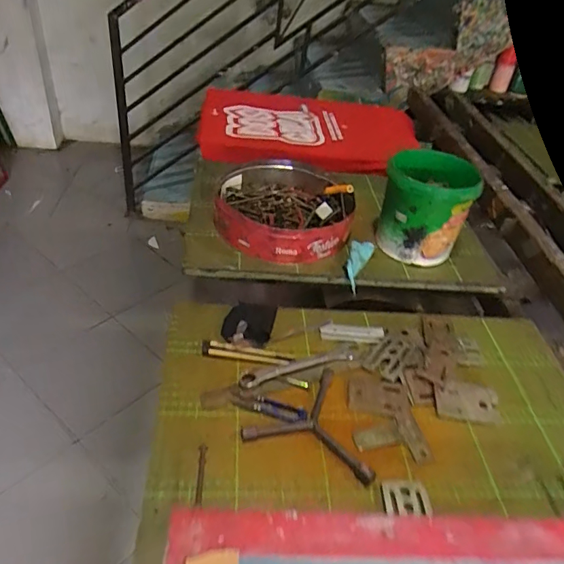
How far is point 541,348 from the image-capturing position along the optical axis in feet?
2.43

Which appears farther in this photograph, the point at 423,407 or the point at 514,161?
the point at 514,161

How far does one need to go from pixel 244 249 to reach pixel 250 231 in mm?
48

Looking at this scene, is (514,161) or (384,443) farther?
(514,161)

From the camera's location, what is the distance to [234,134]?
122.9 centimetres

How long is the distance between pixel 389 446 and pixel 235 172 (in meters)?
0.58

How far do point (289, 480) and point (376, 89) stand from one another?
2024mm

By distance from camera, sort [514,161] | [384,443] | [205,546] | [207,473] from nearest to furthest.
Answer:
[205,546]
[207,473]
[384,443]
[514,161]

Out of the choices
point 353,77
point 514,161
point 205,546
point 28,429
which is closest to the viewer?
point 205,546

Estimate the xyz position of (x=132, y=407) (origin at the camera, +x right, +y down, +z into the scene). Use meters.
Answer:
(-0.511, 0.427, 1.606)

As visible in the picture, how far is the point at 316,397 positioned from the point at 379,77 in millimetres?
1919

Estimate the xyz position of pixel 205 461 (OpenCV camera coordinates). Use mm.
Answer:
(-87, 204, 534)

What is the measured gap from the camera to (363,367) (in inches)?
26.05

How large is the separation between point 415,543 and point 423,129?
3.810 feet

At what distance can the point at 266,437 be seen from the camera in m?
0.56

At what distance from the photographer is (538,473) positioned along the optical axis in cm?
57.7

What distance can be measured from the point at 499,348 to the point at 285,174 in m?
0.53

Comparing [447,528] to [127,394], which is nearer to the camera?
[447,528]

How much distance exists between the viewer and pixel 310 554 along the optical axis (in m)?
0.45

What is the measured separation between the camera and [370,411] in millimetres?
612

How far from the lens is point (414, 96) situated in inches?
55.32

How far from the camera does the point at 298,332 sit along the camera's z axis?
706 millimetres

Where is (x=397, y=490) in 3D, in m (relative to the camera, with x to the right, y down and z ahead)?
(0.130, 0.233, 0.528)
